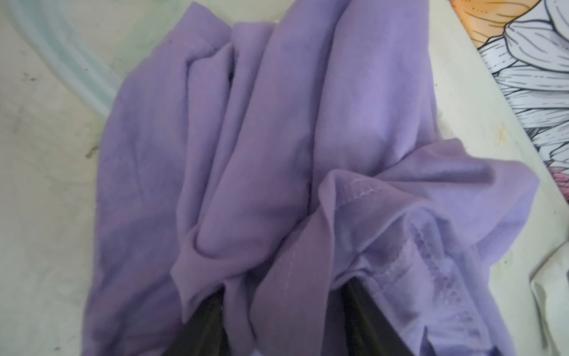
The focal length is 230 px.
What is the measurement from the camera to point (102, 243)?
0.104 meters

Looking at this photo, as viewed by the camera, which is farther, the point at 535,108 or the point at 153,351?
the point at 535,108

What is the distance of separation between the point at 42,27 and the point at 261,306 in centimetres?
14.5

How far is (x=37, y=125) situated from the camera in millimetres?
100

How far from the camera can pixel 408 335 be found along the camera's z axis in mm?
84

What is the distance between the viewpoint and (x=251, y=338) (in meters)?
0.078

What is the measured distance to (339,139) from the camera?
93 mm

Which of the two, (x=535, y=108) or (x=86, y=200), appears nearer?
(x=86, y=200)

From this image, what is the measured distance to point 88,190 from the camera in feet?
0.350

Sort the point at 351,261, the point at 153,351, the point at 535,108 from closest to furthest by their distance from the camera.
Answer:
the point at 351,261
the point at 153,351
the point at 535,108

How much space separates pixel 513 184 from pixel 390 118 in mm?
73

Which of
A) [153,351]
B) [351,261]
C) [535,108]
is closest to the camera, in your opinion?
[351,261]

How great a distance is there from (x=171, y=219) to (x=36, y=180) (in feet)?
0.184

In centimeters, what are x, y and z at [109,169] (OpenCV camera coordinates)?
(-7.9, -0.4, 10.5)

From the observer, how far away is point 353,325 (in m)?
0.083

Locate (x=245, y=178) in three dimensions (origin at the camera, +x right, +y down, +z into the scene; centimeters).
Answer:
(-1.5, 0.0, 8.7)

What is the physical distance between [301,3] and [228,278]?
10.3 centimetres

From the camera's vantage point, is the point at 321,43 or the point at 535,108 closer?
the point at 321,43

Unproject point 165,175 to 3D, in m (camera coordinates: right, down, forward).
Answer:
(-0.054, -0.001, 0.106)

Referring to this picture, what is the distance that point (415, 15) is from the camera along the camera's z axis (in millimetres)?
91

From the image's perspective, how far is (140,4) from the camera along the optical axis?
117 millimetres

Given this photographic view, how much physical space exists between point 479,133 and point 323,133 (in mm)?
266
